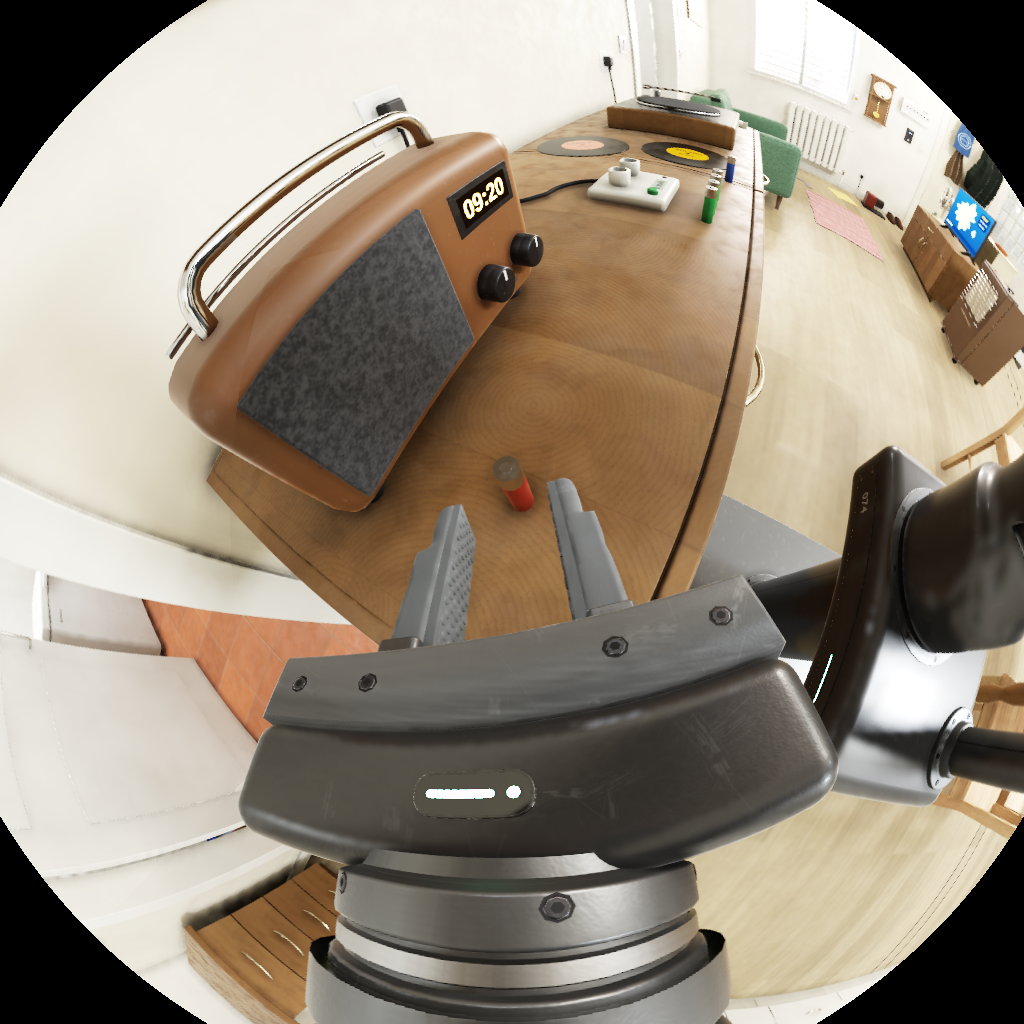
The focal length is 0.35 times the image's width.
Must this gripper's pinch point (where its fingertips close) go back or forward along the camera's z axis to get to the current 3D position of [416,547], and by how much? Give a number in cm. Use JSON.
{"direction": "forward", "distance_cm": 7.0}

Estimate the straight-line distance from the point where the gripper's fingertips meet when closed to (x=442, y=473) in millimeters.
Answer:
98

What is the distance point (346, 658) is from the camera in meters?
0.073

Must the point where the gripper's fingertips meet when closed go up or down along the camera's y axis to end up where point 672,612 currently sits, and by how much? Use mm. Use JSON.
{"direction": "down", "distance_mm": 19}

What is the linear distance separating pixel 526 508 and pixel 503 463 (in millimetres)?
47

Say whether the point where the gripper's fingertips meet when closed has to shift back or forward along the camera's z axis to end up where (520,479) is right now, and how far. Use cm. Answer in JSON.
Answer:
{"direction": "forward", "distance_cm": 2.4}

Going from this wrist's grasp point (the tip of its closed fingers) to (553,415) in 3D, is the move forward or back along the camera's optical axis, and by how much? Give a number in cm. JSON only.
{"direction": "forward", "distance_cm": 8.0}

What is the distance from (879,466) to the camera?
22.5cm

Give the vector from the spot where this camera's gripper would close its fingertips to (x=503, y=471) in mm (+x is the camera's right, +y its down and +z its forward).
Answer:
(-3, -20, 18)

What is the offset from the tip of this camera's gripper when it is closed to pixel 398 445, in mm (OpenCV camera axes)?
(-69, -41, 58)

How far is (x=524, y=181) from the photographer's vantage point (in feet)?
1.215

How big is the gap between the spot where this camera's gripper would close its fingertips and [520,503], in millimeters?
50

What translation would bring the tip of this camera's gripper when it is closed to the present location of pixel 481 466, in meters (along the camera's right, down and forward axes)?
(-0.019, -0.030, 0.078)

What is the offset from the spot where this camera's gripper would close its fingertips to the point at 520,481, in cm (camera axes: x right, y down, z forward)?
(0.5, -1.5, 2.6)

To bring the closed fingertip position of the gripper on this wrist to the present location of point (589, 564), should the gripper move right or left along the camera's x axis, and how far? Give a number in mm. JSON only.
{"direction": "right", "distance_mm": 23}

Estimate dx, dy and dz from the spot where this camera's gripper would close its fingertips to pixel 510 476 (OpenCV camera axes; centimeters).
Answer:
(0.0, -1.7, 1.8)

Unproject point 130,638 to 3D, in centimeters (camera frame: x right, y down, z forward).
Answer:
(-210.8, 69.9, 107.6)

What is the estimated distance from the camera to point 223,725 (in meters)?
0.985

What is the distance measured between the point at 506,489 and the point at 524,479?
0.011m

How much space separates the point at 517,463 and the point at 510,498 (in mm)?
29
